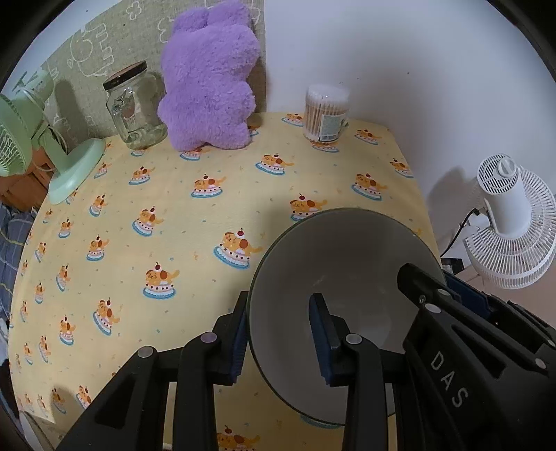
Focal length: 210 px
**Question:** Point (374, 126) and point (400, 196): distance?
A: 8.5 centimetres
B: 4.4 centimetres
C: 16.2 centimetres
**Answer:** C

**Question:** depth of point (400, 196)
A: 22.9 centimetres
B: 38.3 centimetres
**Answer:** A

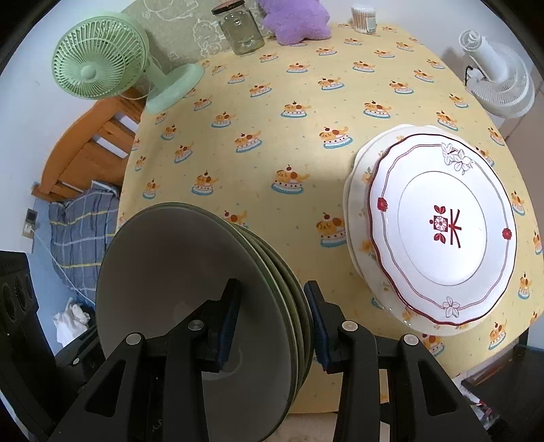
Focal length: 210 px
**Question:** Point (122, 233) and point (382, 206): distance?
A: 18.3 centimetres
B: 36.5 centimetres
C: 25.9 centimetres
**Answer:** A

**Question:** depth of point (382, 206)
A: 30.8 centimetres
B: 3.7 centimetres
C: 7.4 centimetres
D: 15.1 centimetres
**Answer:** D

